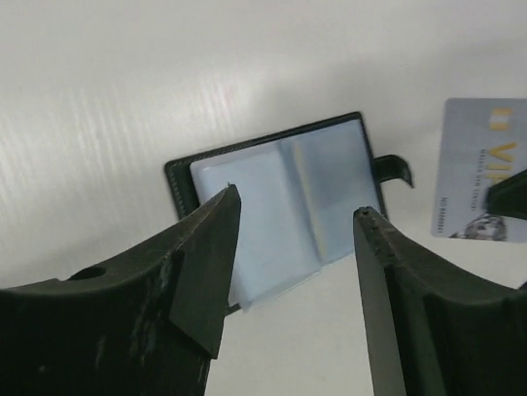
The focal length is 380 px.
Going by the photo, to move the pale silver-grey credit card to where the card holder near (x=303, y=179) is, would you go right or left?
A. left
B. right
A.
fingertips short of the card holder near (x=303, y=179) after moving the gripper 3.6 centimetres forward?
A. No
B. Yes
B.
